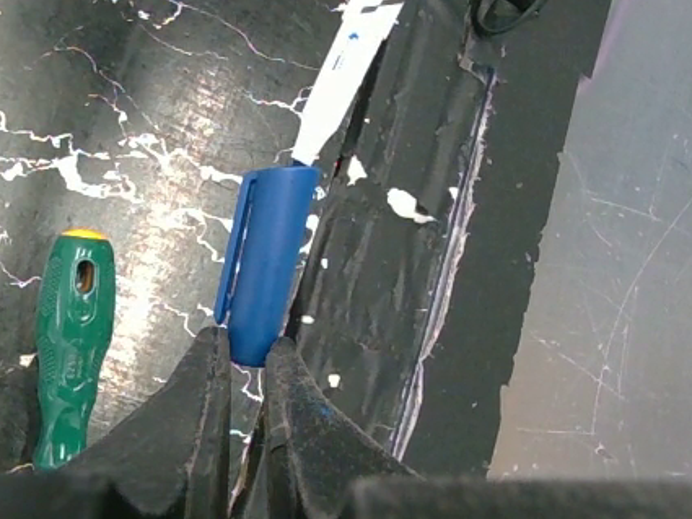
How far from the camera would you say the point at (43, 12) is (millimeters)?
~260 millimeters

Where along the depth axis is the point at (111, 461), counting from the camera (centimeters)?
~8 centimeters

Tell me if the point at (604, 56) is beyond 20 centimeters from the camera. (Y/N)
Y

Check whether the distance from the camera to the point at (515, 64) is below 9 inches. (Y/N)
N

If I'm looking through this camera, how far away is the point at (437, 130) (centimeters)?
~36 centimeters

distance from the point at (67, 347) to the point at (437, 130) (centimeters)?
~21 centimeters

